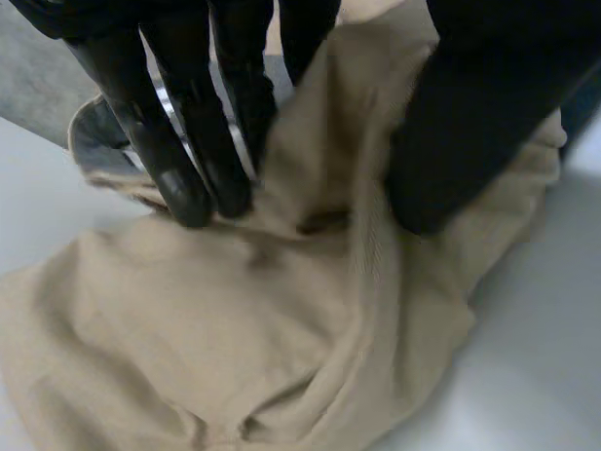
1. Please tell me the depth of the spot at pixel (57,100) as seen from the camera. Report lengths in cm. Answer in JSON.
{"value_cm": 46.6}
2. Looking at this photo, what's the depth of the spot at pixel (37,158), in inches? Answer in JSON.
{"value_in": 17.1}
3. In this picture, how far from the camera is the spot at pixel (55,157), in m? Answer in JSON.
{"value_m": 0.443}
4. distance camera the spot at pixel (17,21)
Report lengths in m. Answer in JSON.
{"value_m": 0.432}
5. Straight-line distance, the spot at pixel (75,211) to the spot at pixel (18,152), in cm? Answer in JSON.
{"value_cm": 11.5}
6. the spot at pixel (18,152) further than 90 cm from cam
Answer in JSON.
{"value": false}
